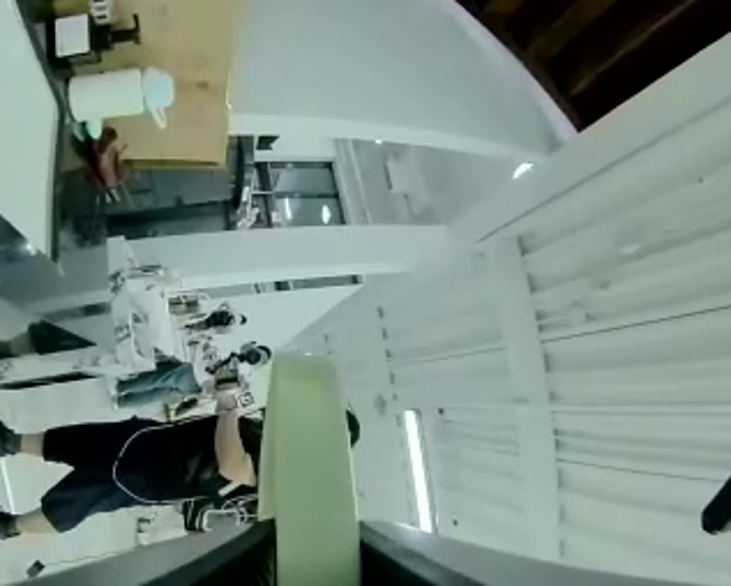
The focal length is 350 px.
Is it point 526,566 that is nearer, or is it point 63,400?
point 526,566

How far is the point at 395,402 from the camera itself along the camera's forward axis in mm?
3726

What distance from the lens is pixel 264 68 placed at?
116.0cm

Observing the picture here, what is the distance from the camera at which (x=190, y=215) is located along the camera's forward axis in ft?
6.213

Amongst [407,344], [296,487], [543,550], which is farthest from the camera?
[407,344]

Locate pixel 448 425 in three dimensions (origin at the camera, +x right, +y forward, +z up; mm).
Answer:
(770, 2976, -1159)

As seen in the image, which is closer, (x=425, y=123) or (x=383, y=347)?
(x=425, y=123)

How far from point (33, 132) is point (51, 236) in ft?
0.520

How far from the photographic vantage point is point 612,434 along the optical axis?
5.661 feet

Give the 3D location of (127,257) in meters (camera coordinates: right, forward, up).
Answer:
(-0.905, 1.168, 0.170)

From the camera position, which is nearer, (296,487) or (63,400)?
(296,487)

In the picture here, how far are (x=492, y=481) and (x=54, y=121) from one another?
10.255ft

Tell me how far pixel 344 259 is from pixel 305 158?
518.6 cm

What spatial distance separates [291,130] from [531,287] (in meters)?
1.750

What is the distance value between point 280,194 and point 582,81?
531.6 cm

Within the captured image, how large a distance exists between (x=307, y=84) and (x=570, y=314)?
1813 mm

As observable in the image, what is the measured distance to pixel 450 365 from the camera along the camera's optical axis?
116.40 inches

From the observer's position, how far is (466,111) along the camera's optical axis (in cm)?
153.9

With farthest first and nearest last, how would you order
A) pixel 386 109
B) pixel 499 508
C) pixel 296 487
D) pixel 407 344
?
pixel 407 344
pixel 499 508
pixel 386 109
pixel 296 487

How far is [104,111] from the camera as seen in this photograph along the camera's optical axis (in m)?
0.524

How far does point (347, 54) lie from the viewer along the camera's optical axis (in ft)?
4.423

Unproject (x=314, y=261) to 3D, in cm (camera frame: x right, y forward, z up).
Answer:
(-28.5, 199.5, 18.2)

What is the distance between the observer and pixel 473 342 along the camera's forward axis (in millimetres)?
2712
